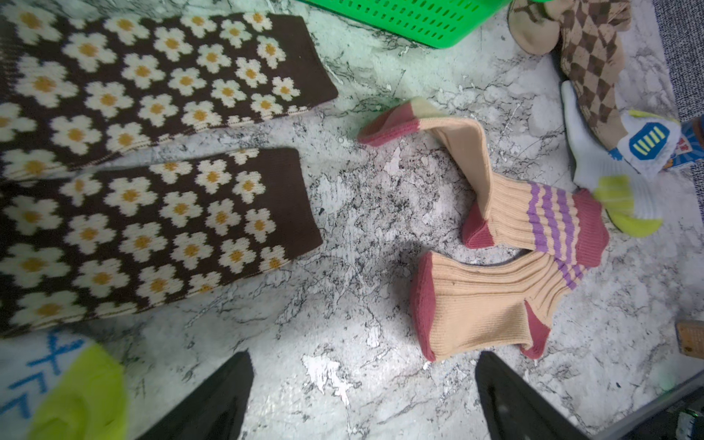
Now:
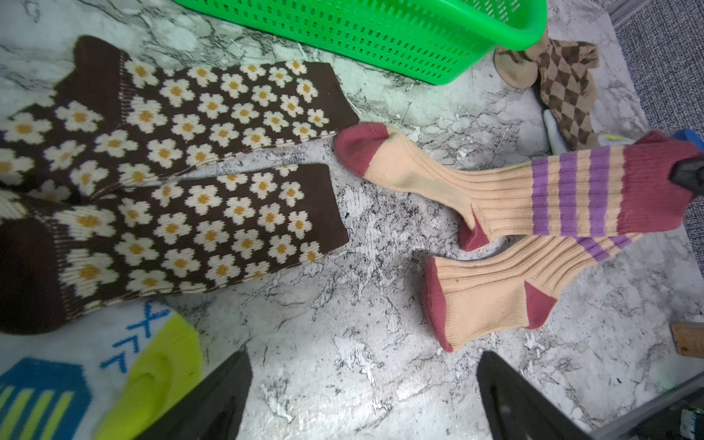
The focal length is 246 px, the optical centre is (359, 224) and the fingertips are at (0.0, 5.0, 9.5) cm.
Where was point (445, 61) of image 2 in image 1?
[448, 16]
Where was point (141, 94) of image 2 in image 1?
[34, 53]
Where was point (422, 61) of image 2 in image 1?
[419, 15]
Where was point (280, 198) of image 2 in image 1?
[234, 193]
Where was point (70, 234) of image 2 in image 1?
out of view
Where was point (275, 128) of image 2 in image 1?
[227, 102]
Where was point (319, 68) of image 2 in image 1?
[289, 23]
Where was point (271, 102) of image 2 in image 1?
[223, 67]
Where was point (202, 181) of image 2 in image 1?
[128, 173]
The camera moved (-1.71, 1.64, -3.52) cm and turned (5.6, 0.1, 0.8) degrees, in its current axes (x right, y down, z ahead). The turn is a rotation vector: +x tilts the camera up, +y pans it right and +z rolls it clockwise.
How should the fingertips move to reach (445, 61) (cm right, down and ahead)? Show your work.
Match in image 1: (448, 16)
Lens distortion: small
With the camera's turn undone = (448, 16) rotated by (-5.6, -0.1, -0.8) degrees = (439, 53)
Parallax in y = 53 - 61 = -8 px, too small to triangulate
Depth by eye ≈ 24.6 cm
Right of the camera ≈ 8.6 cm
Down from the camera ≈ -15.3 cm
Offset = (right, down, depth) - fingertips = (8.6, -15.3, 24.6) - (0.0, 5.0, 9.5) = (8.6, -20.3, 15.1) cm
Would closing now pinch that exact spot? no
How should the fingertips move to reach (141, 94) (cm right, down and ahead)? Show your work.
Match in image 1: (34, 53)
Lens distortion: small
With the camera's turn undone = (34, 53) rotated by (-5.6, -0.1, -0.8) degrees = (50, 90)
Parallax in x = 50 - 141 = -91 px
Pixels from centre = 50 - 359 = -309 px
Depth = (focal length · move right - pixels from centre · move ahead) / parallax = (246 · (-1.71) - (-309) · (-3.52)) / (-91) = (-420.66 - 1087.68) / (-91) = -1508.34 / (-91) = 16.6 cm
Right of the camera ≈ -14.7 cm
Down from the camera ≈ -8.2 cm
Offset = (right, down, depth) - fingertips = (-14.7, -8.2, 16.6) - (0.0, 5.0, 9.5) = (-14.7, -13.2, 7.1) cm
Would closing now pinch that exact spot? no
